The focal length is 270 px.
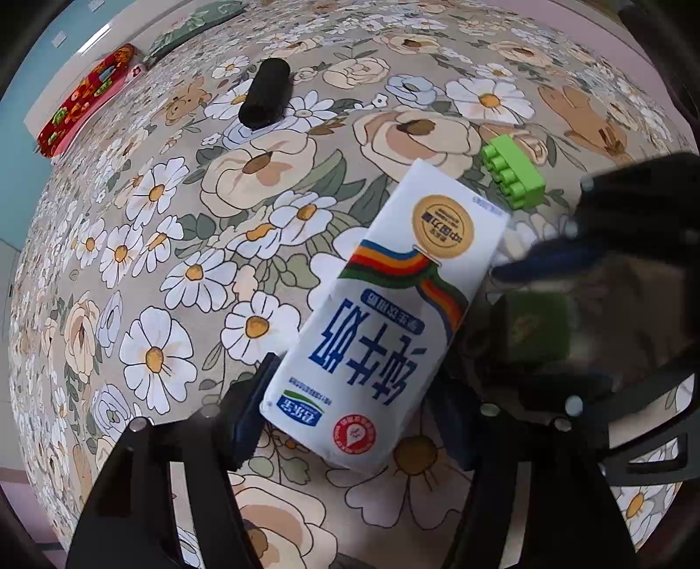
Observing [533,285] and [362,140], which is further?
[362,140]

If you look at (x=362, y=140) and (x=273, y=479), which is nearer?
(x=273, y=479)

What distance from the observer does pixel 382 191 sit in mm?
143

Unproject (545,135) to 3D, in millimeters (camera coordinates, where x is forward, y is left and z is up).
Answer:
(142, -150, 122)

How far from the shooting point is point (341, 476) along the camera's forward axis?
0.336 ft

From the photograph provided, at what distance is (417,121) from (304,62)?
0.182 meters

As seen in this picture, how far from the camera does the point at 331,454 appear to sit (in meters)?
0.078

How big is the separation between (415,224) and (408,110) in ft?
0.437

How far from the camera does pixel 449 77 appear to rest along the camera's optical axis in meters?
0.179

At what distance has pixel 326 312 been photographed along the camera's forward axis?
9.0 centimetres

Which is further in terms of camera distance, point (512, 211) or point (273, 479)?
point (512, 211)

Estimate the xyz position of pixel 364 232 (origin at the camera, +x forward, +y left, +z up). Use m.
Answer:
(0.136, -0.006, 0.030)

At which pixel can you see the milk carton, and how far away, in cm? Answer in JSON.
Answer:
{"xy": [384, 315], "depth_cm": 8.9}

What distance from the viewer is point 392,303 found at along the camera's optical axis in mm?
90

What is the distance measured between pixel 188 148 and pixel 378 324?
0.820ft

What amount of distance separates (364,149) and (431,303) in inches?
4.65

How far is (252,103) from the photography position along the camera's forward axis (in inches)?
6.71

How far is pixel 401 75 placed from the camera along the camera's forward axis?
18.6 cm

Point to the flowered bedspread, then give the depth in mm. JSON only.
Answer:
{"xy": [175, 244], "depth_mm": 154}
